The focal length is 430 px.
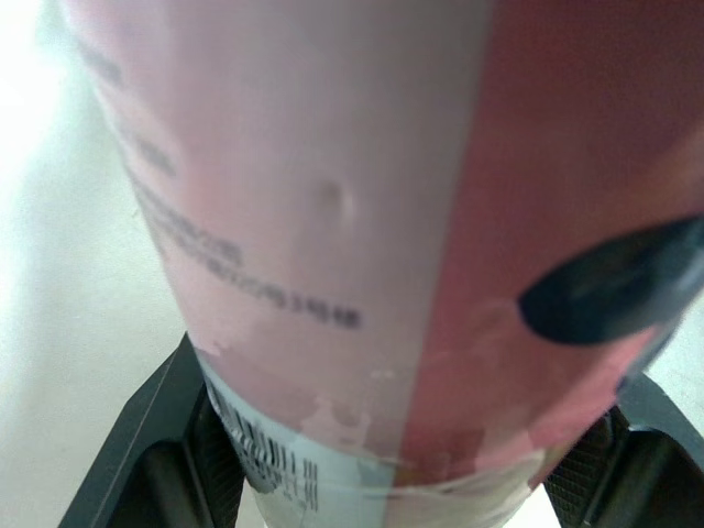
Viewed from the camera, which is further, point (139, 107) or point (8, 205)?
point (8, 205)

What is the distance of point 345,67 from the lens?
0.118 ft

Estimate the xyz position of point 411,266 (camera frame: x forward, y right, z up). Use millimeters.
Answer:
(43, 6, 0)

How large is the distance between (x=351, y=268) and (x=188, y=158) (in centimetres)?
2.0

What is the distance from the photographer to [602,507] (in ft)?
0.212

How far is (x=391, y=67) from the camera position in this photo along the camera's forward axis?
36 mm

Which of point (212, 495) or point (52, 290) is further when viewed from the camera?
point (52, 290)

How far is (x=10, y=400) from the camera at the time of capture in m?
0.120

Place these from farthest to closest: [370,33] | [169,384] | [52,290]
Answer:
[52,290]
[169,384]
[370,33]

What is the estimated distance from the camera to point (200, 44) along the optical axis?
1.51 inches

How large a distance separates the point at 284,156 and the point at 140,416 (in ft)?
0.150

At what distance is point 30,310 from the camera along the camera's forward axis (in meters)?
0.131

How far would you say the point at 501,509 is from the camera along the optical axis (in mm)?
67

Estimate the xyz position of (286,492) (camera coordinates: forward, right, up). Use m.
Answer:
(0.062, -0.010, -0.033)

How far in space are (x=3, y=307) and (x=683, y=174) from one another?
0.545 ft

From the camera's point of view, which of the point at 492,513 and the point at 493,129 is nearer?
the point at 493,129

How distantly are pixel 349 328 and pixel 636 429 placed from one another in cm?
4.4

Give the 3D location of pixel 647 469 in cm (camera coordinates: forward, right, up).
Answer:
(6.0, 4.2, -2.9)

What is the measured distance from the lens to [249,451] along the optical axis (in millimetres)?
63

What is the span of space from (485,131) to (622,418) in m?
0.049

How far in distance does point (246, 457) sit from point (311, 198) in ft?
0.143

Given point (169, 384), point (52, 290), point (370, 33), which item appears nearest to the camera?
point (370, 33)

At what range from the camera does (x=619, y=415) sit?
2.42 inches
